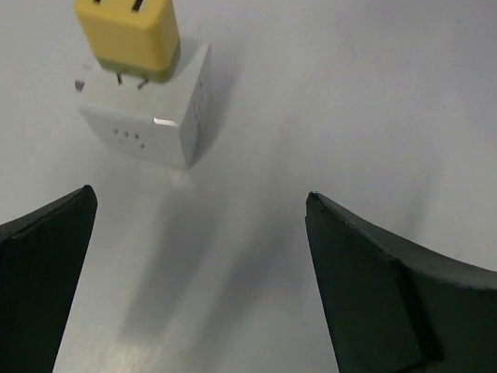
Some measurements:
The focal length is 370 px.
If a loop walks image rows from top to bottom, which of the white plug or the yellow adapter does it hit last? the white plug
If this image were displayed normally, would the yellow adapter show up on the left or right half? left
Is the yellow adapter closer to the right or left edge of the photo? left
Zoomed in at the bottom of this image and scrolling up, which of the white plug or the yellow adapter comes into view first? the white plug
